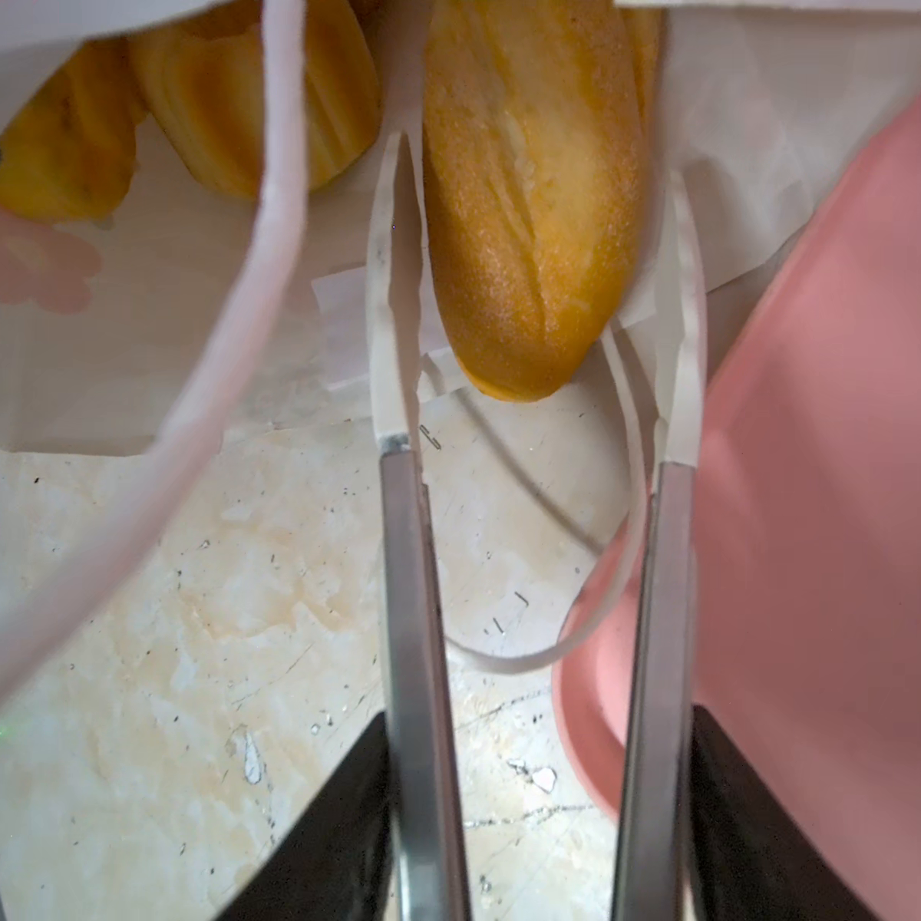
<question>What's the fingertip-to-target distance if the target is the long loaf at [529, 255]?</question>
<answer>3.9 in</answer>
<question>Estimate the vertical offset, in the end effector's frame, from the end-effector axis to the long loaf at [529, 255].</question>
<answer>up: 2.8 in</answer>
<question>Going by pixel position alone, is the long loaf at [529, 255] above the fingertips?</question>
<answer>yes</answer>
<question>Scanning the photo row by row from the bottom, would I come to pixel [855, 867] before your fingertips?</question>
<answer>yes</answer>
